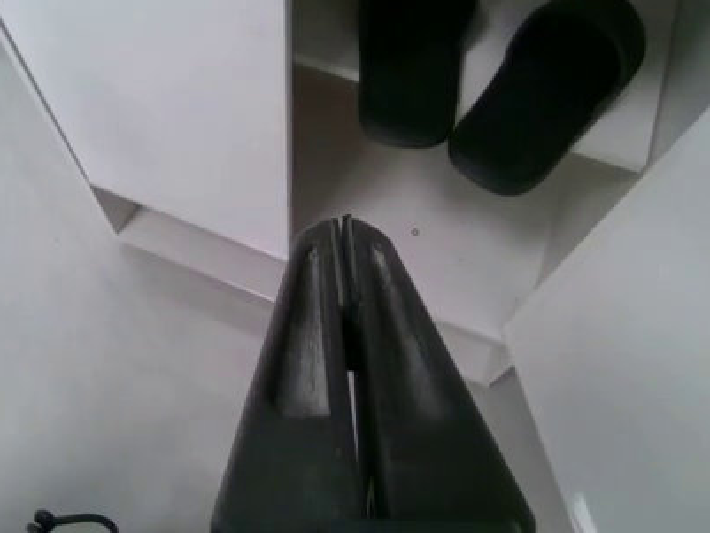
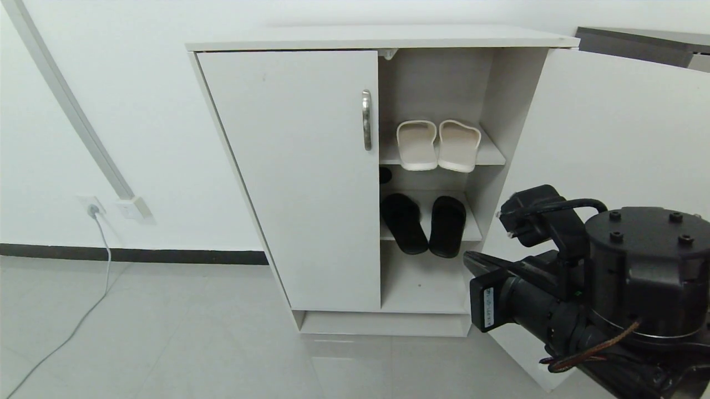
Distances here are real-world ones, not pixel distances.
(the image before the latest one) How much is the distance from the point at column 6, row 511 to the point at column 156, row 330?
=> 10.7 in
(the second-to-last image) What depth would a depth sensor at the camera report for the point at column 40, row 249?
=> 31.0 in
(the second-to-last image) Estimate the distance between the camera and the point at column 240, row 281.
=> 30.2 in
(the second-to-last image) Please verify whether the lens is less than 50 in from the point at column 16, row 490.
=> yes
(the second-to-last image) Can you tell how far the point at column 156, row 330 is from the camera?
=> 28.9 in
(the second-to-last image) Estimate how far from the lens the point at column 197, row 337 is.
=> 28.7 in
